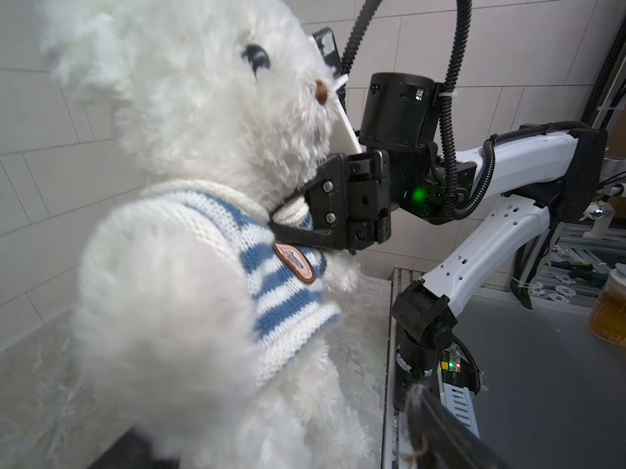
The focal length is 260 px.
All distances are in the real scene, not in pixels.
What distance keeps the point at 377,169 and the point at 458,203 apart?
14.2 cm

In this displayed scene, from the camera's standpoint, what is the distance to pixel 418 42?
592 mm

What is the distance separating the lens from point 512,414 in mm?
424

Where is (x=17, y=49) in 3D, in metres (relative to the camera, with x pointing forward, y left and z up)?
(0.476, 0.556, 0.326)

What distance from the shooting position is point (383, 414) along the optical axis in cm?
41.2

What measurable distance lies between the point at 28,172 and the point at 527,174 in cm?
85.6

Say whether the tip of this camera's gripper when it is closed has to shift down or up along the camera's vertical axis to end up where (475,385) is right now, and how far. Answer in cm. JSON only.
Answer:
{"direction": "down", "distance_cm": 19.0}

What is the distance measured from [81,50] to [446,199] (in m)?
0.286

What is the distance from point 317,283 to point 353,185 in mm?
78

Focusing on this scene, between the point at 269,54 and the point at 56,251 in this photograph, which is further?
the point at 56,251

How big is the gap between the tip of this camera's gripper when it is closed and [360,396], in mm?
407

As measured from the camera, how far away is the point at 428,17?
0.575 meters

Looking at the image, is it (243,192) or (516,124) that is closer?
(243,192)

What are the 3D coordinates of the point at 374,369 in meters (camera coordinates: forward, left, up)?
(0.483, -0.112, -0.236)

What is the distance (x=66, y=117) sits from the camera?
561mm

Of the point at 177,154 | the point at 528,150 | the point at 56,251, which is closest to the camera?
the point at 177,154

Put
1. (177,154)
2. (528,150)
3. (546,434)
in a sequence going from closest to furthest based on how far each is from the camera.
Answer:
(177,154), (528,150), (546,434)

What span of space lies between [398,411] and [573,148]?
0.407 metres

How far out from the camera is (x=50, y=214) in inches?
21.51

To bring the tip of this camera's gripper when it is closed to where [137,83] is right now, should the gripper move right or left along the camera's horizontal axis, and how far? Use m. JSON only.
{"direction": "left", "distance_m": 0.066}

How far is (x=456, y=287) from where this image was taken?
405 millimetres

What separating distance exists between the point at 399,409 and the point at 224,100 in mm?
472

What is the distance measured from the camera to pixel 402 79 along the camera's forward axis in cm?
23.2

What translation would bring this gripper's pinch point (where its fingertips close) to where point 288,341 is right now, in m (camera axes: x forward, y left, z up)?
(0.033, 0.005, 0.008)

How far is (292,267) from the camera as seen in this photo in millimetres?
150

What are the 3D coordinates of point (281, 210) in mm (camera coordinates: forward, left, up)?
(163, 20, 13)
